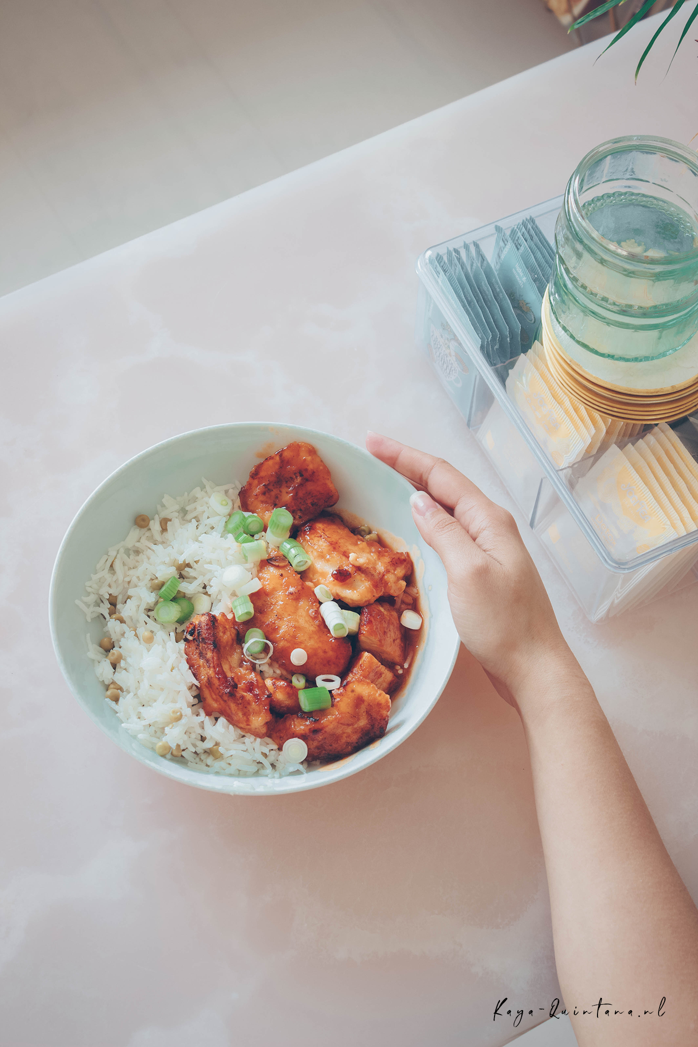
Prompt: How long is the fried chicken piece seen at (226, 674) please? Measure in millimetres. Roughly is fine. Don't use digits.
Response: Sixty millimetres.

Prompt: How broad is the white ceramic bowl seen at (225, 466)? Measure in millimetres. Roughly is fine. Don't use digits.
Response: One hundred eighty-five millimetres.

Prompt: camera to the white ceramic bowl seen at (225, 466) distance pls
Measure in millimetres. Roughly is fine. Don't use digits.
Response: Five hundred thirty-seven millimetres.

